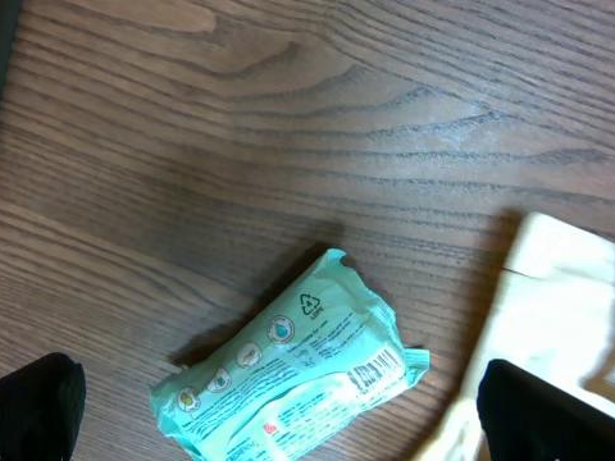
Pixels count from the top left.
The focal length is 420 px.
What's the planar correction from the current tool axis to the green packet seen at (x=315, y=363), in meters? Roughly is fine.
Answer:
right by 0.02 meters; down by 0.07 meters
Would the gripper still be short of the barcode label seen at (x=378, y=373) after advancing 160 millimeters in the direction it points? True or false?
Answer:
false
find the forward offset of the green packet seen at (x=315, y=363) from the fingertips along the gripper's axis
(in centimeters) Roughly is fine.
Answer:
approx. 8 centimeters
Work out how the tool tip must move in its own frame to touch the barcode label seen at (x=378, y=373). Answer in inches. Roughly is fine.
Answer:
right by 2 inches; down by 3 inches; forward by 3 inches
